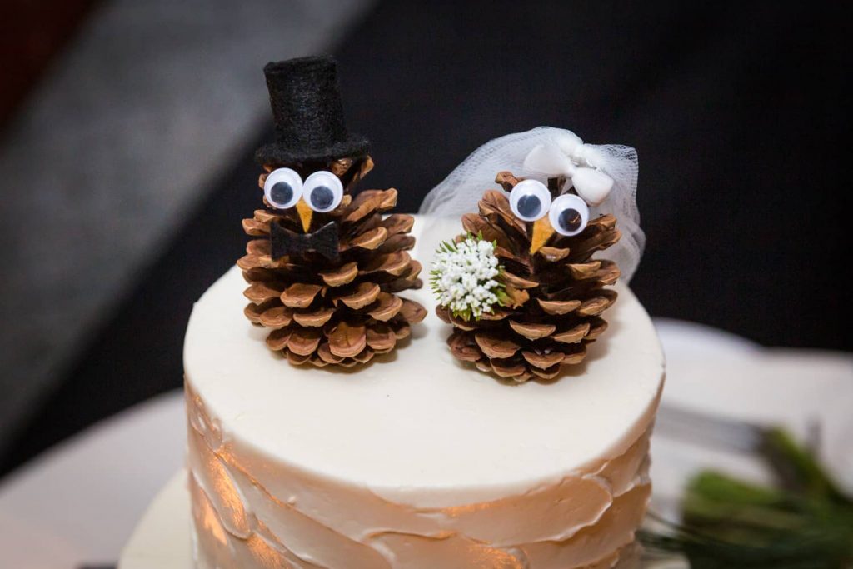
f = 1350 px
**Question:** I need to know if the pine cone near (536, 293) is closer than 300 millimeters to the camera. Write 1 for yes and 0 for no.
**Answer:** 0

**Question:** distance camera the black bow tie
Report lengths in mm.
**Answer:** 434

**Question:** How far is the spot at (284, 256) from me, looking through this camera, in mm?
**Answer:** 441

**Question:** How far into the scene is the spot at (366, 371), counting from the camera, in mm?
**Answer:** 456

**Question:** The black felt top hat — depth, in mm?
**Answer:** 433

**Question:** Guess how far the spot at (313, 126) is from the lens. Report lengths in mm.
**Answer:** 435

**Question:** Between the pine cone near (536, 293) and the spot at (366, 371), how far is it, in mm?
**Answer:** 64

